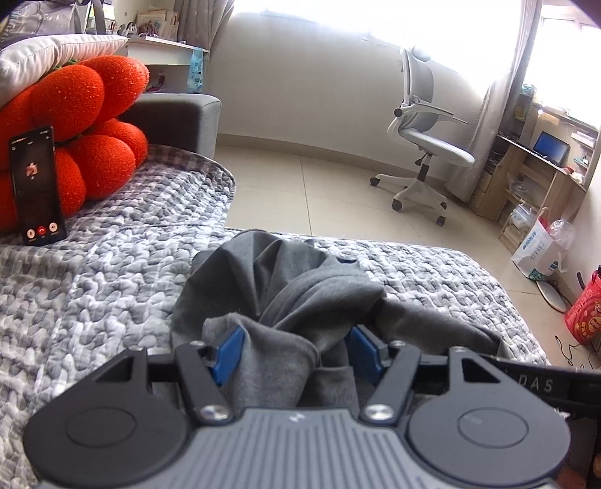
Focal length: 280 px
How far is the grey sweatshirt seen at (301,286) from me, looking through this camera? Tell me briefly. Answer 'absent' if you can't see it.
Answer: 7.3 in.
